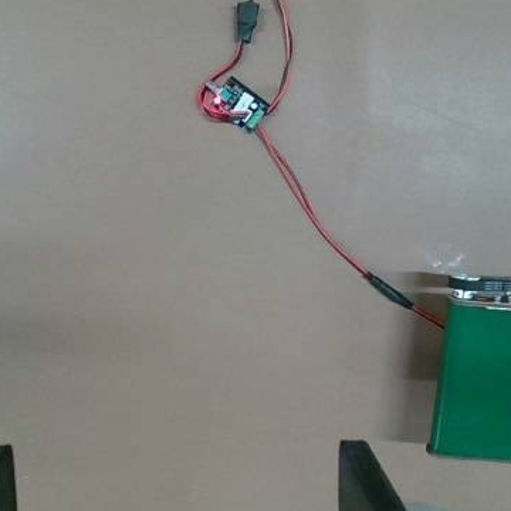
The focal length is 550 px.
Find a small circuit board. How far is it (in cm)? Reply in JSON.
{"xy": [243, 102], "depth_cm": 54.3}
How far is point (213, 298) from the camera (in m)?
0.58
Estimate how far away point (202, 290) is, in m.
0.58
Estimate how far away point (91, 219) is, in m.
0.57
